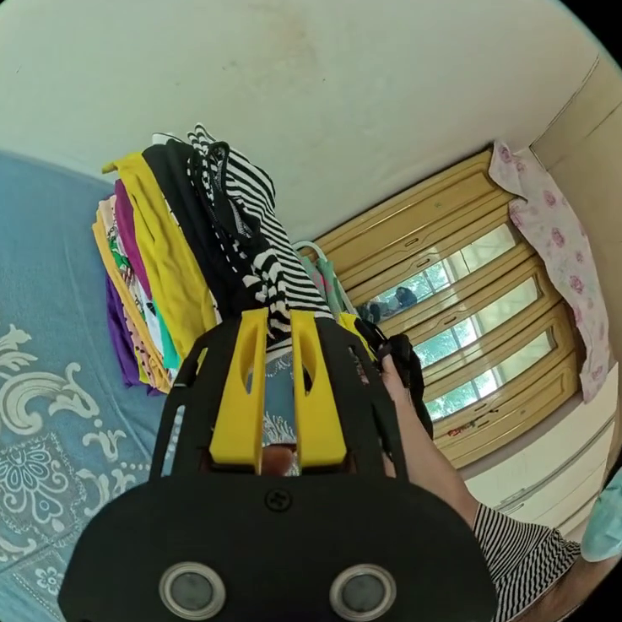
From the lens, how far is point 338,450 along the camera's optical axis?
6.3 centimetres

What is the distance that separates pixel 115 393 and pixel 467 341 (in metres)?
1.90

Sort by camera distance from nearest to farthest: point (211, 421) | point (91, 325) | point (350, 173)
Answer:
point (211, 421) → point (91, 325) → point (350, 173)

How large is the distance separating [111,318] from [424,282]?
1671 millimetres

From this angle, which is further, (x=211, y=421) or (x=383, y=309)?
(x=383, y=309)

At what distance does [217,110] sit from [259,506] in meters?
0.70

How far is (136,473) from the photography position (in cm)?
23.5

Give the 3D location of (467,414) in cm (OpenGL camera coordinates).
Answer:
(123.5, -76.9, -151.5)

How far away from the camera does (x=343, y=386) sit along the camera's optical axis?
0.273ft

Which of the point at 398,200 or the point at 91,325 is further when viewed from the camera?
the point at 398,200

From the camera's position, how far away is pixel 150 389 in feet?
1.02

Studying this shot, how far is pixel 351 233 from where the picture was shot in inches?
62.30

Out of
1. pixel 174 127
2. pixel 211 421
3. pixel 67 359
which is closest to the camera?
pixel 211 421

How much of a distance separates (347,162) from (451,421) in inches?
73.09

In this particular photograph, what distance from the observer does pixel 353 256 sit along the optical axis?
5.152 feet

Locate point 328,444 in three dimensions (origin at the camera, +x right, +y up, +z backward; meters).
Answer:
(0.006, -0.040, -0.064)

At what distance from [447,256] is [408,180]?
0.58 m

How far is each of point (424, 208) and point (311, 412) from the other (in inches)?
69.74

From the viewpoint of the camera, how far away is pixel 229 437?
62mm

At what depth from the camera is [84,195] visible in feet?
1.04

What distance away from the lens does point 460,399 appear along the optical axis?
5.057 ft

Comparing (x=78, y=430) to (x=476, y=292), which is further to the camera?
(x=476, y=292)

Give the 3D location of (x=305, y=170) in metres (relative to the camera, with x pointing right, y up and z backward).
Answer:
(-0.006, 0.582, -0.887)
